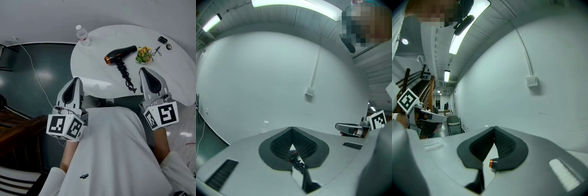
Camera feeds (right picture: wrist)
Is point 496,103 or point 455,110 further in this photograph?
point 455,110

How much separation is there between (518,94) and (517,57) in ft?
1.34

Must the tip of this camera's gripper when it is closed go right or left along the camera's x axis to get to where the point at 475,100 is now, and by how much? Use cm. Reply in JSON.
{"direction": "left", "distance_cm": 30.7}

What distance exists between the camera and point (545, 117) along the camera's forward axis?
1.075ft

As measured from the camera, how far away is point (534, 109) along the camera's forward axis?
15.64 inches

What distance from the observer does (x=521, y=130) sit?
0.47 meters

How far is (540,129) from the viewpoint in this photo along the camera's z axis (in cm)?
34.2

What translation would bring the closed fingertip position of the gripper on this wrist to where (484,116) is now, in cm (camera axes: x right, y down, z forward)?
(-8.7, 25.9, 81.5)

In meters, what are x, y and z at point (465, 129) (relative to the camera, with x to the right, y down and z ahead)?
(-0.874, 1.103, 1.816)

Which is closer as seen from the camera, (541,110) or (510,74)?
(541,110)

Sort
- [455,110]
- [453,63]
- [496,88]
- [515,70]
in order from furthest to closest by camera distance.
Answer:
1. [455,110]
2. [453,63]
3. [496,88]
4. [515,70]

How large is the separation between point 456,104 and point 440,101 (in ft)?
8.87

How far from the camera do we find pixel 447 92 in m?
3.95

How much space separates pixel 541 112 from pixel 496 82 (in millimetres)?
586

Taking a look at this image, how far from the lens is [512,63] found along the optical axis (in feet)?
1.83

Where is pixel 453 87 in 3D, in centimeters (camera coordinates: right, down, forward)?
(-250.8, -71.0, 360.1)

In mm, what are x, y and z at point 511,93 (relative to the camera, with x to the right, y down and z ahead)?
(224, -50, 572)

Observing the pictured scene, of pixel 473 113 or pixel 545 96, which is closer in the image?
pixel 545 96

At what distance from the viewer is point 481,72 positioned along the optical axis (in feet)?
3.38

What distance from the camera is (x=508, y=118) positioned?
0.59m

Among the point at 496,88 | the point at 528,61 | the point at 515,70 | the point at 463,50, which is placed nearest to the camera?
the point at 528,61

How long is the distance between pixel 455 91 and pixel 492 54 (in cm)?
323.9

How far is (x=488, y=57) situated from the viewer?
0.89 meters

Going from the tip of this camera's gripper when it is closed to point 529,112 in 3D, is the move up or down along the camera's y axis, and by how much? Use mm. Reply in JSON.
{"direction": "down", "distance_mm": 77}

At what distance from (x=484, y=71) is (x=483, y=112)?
2.304 feet

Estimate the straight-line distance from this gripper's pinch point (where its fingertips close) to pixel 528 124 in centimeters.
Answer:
49.7

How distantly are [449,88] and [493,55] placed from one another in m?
4.16
